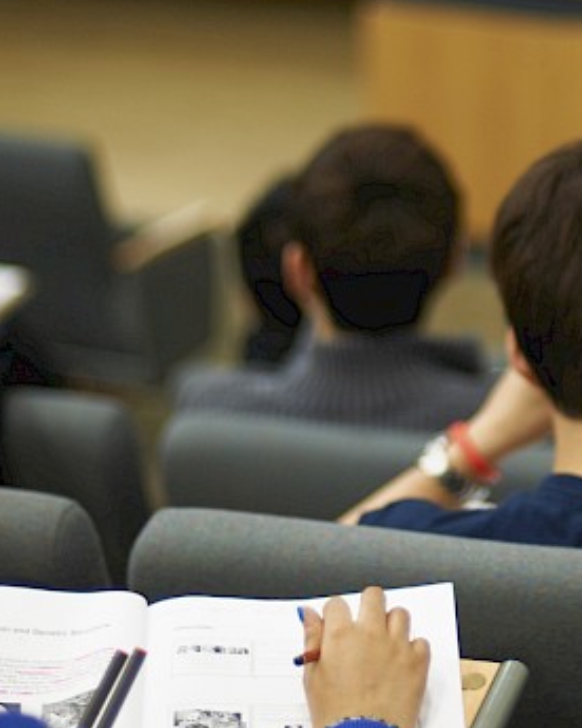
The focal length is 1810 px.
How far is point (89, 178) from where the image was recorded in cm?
390

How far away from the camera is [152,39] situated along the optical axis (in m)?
7.60

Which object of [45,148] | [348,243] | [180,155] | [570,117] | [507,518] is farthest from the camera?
[180,155]

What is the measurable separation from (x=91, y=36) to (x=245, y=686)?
636 cm

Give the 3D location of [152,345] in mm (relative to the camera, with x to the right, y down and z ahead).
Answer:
(-320, -44, 4190)

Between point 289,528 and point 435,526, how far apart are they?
0.24 meters

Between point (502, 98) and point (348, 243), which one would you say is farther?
point (502, 98)

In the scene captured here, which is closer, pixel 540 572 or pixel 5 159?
pixel 540 572

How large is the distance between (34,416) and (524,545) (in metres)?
1.15

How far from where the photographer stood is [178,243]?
4.28 meters

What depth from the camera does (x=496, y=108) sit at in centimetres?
518

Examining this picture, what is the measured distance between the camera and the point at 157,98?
6.87 m

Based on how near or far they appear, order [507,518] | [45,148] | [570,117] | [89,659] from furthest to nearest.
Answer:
[570,117] → [45,148] → [507,518] → [89,659]

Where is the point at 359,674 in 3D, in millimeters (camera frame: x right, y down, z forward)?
(55, 247, 1462)

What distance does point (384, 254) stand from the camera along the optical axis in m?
2.59

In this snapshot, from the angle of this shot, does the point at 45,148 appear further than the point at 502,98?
No

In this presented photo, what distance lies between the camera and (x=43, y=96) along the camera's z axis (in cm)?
689

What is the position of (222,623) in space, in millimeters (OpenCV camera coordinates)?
(-60, 225, 1584)

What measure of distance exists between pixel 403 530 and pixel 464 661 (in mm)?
239

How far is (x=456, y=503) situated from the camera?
2169 millimetres

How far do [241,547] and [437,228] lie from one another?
1007 millimetres

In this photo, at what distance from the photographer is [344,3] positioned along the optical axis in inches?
313

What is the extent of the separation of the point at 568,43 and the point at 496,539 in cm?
338
